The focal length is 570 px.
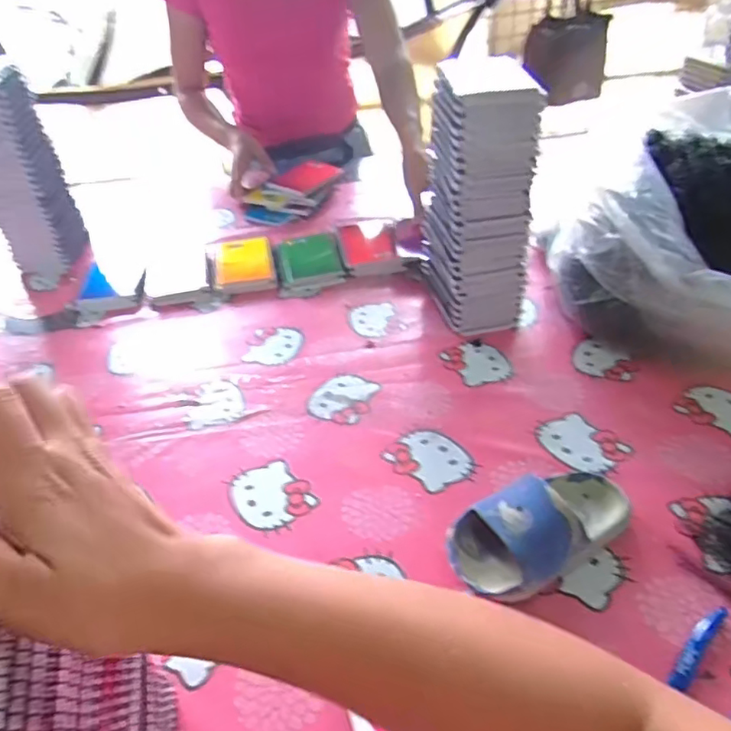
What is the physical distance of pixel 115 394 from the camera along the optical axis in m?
0.686

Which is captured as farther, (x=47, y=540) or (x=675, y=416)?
(x=675, y=416)

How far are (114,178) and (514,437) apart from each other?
1.489 meters

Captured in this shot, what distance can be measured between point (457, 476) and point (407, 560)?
0.104m

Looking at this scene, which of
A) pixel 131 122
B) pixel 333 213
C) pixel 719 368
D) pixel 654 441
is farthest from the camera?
pixel 131 122

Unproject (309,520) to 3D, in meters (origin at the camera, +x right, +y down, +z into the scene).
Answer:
(-0.053, 0.146, 0.528)

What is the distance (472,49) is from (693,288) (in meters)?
1.528

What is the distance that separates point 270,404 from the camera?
0.654 meters

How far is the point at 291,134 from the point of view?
1.323m

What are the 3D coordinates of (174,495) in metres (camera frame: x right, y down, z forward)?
(-0.191, 0.130, 0.555)

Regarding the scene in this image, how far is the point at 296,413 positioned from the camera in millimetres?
643

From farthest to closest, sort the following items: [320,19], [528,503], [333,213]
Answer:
1. [320,19]
2. [333,213]
3. [528,503]

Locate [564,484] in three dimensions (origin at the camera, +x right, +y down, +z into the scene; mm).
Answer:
(186, 112, 540)

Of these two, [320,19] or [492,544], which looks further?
[320,19]

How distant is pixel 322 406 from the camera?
25.56 inches

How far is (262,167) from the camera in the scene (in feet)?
3.640

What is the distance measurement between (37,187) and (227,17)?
0.593m

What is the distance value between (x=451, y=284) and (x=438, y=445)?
0.220m

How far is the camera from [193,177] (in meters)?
1.672

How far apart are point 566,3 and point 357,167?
92.7 cm

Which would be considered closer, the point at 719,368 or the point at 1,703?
the point at 1,703

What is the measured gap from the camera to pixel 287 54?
4.011 feet

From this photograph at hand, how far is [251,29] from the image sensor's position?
1.185 metres
